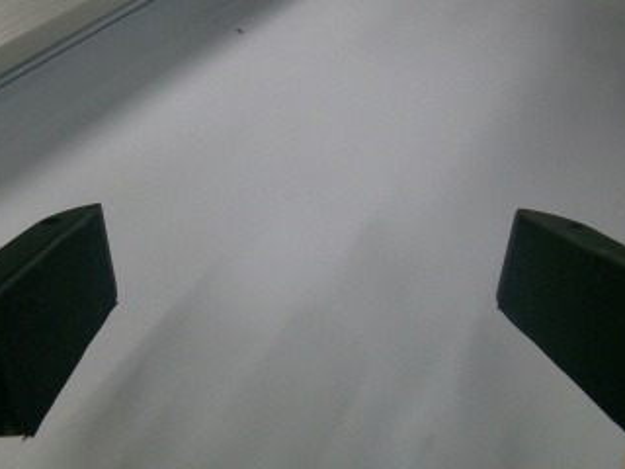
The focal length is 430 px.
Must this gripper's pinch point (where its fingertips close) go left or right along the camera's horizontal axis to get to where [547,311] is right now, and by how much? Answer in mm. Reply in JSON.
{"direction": "right", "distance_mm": 45}

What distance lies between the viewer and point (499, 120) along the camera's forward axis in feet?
0.61

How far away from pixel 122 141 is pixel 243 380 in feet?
0.32

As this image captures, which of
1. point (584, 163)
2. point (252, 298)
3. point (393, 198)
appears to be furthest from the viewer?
point (584, 163)

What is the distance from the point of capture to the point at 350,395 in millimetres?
119

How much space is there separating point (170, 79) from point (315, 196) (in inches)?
3.15

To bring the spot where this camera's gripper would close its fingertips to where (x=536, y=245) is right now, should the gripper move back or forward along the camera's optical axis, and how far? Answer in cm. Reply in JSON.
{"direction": "back", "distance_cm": 2.5}

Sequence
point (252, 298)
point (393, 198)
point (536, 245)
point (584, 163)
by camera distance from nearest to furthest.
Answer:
point (536, 245) < point (252, 298) < point (393, 198) < point (584, 163)

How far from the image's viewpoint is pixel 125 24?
182 millimetres

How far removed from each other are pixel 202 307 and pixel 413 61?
0.482ft

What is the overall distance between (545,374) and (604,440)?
21 mm

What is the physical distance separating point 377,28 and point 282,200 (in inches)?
4.40

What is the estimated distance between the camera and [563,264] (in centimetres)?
8.1

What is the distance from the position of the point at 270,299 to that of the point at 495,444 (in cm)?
7.3

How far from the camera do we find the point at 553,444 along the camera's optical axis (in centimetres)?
12.1

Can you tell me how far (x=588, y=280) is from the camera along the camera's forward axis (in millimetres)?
76

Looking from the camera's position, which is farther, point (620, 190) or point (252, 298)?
point (620, 190)

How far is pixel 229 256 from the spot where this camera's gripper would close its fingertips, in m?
0.04

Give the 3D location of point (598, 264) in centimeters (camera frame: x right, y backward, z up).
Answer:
(4.8, -7.5, -0.5)

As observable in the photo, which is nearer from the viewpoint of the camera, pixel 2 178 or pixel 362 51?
pixel 2 178

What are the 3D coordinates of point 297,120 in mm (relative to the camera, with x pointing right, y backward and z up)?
(-6, -169, 45)

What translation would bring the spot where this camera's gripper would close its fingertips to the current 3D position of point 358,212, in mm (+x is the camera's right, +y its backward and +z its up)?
(15, -39, 10)

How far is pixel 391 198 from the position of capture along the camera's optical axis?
0.512ft

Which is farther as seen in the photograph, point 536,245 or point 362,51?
point 362,51

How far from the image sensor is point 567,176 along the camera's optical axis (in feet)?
0.57

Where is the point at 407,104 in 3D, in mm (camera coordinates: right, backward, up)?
(39, -182, 55)

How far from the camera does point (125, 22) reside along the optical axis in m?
0.18
